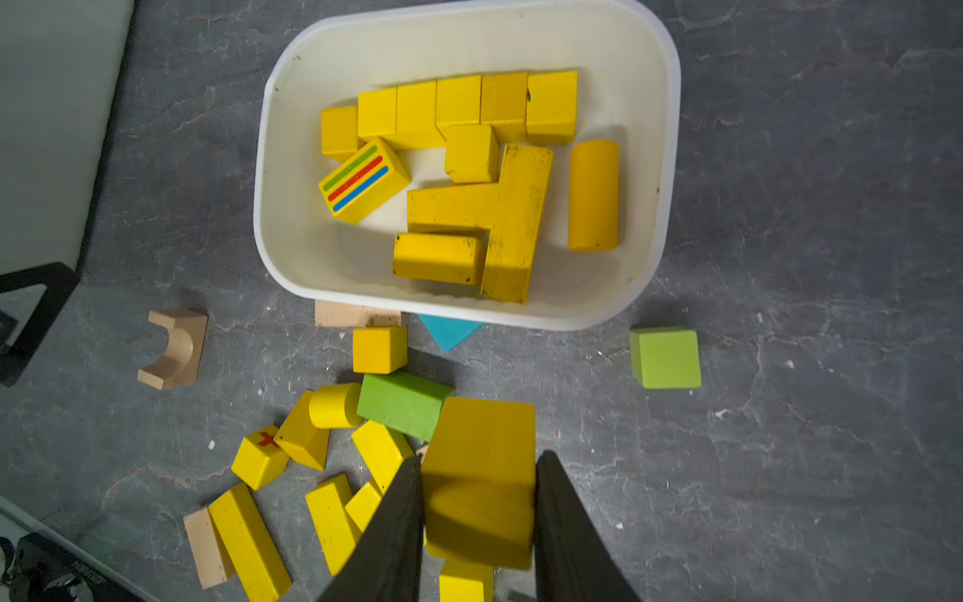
If objects are stored in an array ordered by image column, with index 0 at the left, which gets the last index: the yellow cube at <261, 456> or the long bar?
Answer: the long bar
If I crop a thin strip at a time from the right side, which of the yellow cube at <261, 456> or the long bar stays in the picture longer?
Answer: the yellow cube
